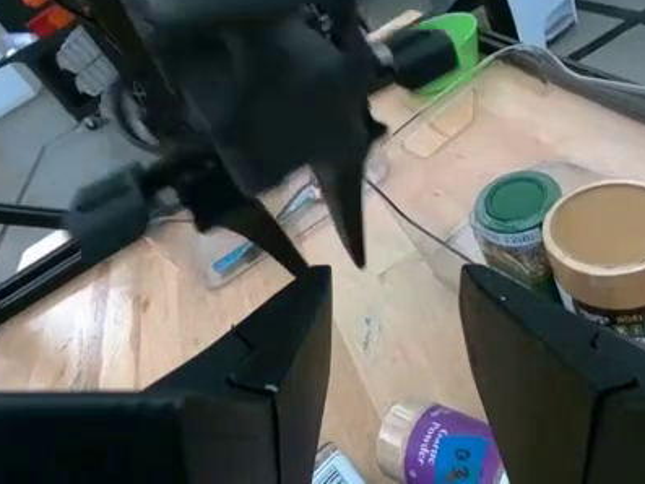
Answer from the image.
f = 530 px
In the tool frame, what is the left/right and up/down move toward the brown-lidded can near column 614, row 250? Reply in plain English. It's 105 millimeters right and 46 millimeters down in the gripper's frame.
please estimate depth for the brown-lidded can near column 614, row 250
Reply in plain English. I'd say 225 millimeters.
